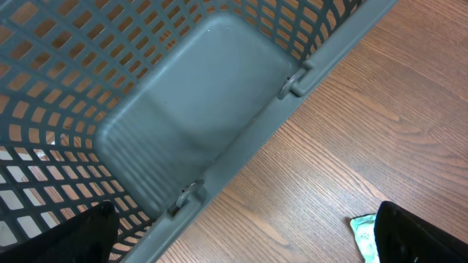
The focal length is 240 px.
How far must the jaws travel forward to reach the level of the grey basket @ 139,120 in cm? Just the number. 33.4
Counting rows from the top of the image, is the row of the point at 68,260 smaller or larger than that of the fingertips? larger
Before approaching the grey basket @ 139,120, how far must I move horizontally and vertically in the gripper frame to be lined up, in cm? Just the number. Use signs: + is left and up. (+17.9, -10.2)
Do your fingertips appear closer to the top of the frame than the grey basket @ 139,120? no
